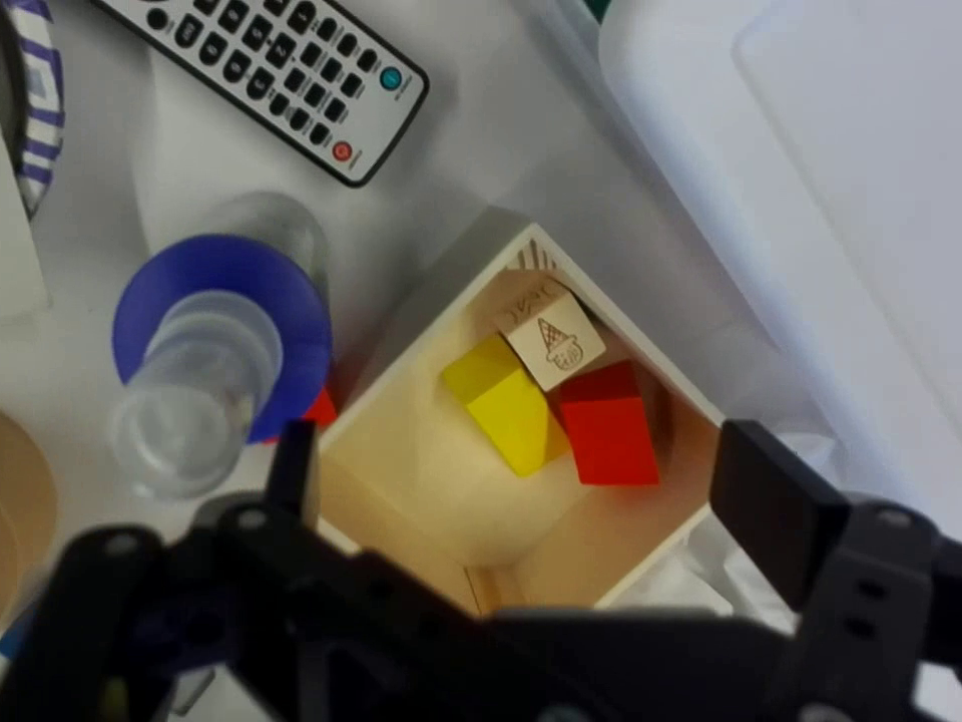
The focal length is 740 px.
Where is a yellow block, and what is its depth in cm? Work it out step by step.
Pixel: (515, 416)
Endpoints: (467, 353), (546, 460)
Apparent size = √((546 − 467)² + (460 − 353)²) = 133 px
Real size ≈ 5.7 cm
Depth = focal length × real size / apparent size = 740 × 5.7 / 133 = 31.7 cm
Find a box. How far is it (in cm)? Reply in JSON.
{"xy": [471, 501], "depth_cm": 33.5}
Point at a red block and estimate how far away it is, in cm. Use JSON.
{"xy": [614, 430], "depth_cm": 29.5}
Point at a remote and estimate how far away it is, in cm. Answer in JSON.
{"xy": [291, 79], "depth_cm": 25.3}
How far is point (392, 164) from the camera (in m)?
0.29
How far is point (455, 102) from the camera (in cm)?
28.5
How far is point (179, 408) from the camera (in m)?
0.12
